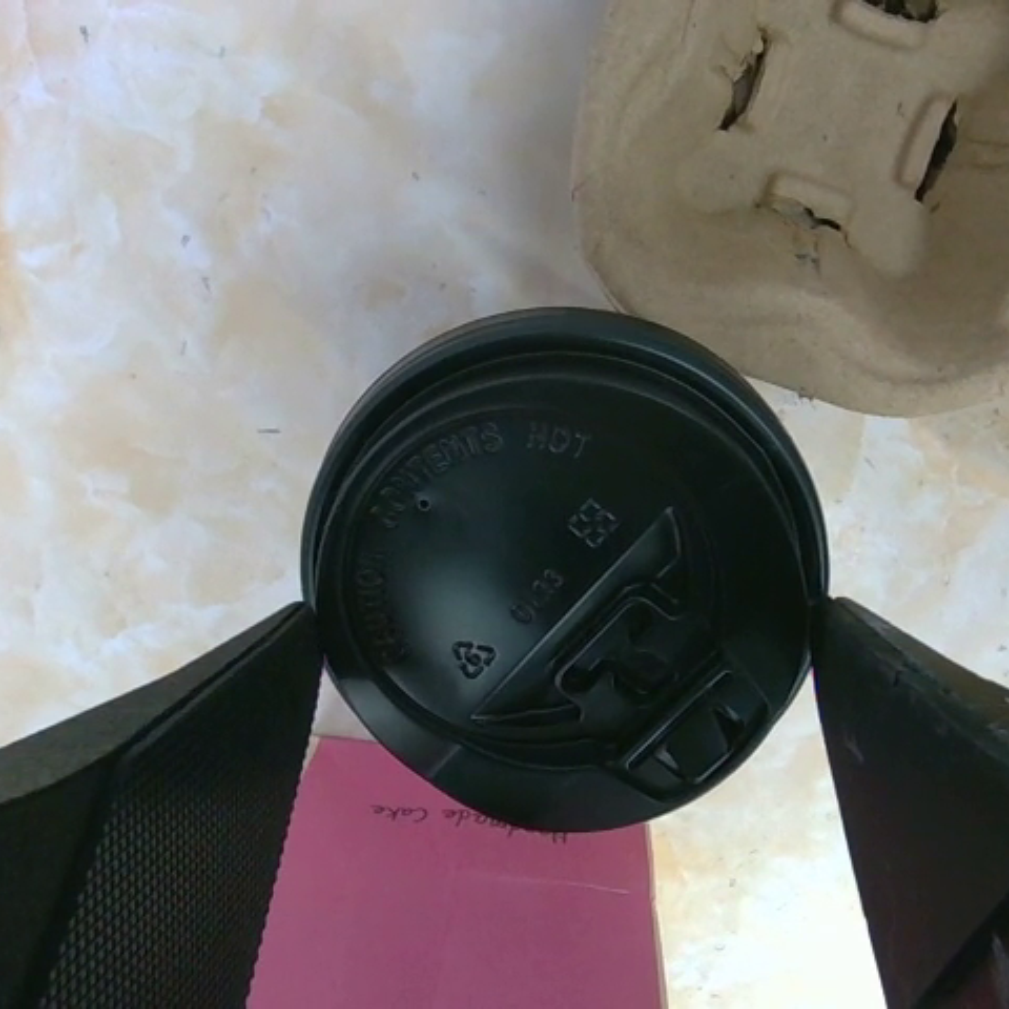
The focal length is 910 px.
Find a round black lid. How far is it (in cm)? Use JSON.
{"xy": [566, 579], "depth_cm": 14.6}
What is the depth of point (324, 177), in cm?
23.9
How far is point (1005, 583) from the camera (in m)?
0.264
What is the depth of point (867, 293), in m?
0.185
